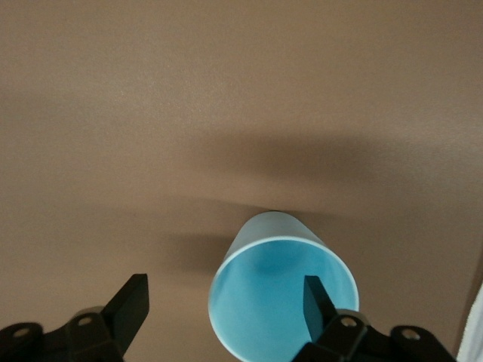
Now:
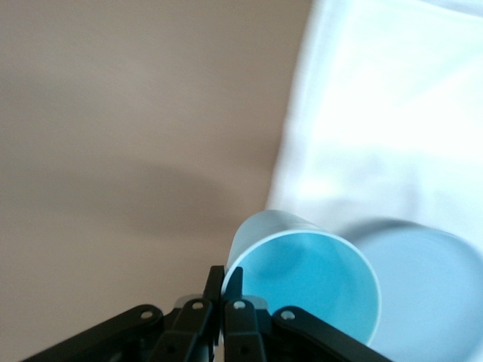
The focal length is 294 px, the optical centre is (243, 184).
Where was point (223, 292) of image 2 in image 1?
on the gripper
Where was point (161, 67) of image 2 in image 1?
[343, 116]
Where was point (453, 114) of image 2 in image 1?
out of view
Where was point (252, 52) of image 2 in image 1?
[461, 89]
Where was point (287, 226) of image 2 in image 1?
moved
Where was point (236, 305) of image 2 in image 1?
on the gripper
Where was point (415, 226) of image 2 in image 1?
out of view
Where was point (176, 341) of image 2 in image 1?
on the gripper
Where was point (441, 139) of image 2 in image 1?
out of view
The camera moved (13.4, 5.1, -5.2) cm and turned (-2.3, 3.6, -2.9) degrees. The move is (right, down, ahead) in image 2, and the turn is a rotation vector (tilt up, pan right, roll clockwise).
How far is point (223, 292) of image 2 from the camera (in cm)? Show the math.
In image 1: it moves with the camera, so can't triangulate
Estimated depth ~ 13.4 cm
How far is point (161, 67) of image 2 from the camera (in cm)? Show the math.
In image 1: (343, 116)
Lens distortion: small
Corrected for the turn = (343, 116) rotated by (2.3, -3.6, 2.9) degrees = (327, 110)
Disparity in x = 327 - 161 = 166 px
Pixels from centre = 327 - 243 = 84 px
Depth = (focal length * move right - pixels from centre * move ahead) / disparity = (294 * 13.4 - 84 * (-5.2)) / 166 = (3939.6 - (-436.8)) / 166 = 4376.4 / 166 = 26.4 cm
